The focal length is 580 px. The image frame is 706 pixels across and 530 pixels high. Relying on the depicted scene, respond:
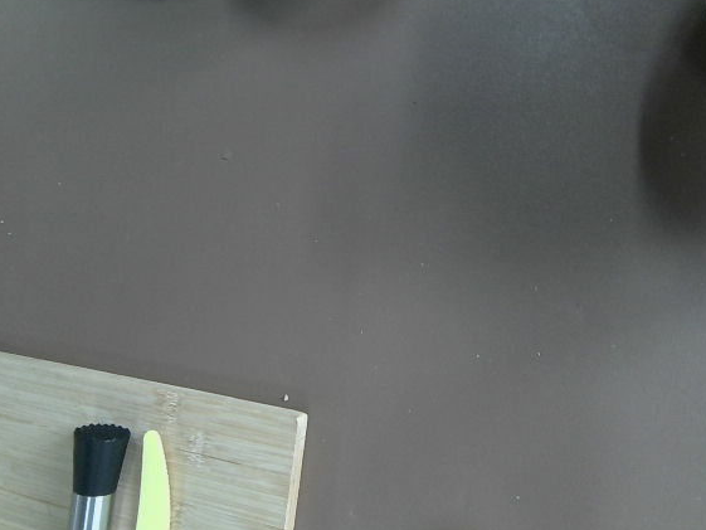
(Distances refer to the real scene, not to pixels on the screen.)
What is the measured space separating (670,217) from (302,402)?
23.1 centimetres

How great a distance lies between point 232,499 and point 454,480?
0.131 m

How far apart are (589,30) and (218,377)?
0.992 feet

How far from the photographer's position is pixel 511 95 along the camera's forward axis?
13.33 inches

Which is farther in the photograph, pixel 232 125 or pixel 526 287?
pixel 232 125

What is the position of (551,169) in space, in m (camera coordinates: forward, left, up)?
(0.330, -0.112, 0.054)

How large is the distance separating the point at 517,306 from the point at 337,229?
11.5cm

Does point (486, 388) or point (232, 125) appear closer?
point (486, 388)

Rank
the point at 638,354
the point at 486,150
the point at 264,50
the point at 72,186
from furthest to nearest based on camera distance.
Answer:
the point at 72,186 → the point at 264,50 → the point at 486,150 → the point at 638,354

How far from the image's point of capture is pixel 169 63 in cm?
39.8

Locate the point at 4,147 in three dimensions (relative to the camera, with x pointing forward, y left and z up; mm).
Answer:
(428, 261, 88)

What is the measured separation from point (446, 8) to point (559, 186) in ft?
0.422

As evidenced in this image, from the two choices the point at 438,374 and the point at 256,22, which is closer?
the point at 438,374

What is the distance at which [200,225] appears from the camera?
38.3 centimetres

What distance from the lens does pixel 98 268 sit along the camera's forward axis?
1.310 ft

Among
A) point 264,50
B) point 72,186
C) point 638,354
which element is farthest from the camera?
point 72,186

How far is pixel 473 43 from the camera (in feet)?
1.136

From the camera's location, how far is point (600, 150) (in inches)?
12.76

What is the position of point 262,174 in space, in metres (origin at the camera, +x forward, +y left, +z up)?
(0.374, 0.059, 0.059)

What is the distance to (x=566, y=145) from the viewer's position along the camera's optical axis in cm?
32.9

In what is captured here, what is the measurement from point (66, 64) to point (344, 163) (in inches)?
8.98

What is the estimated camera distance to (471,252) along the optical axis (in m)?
0.338

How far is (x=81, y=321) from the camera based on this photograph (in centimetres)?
39.9
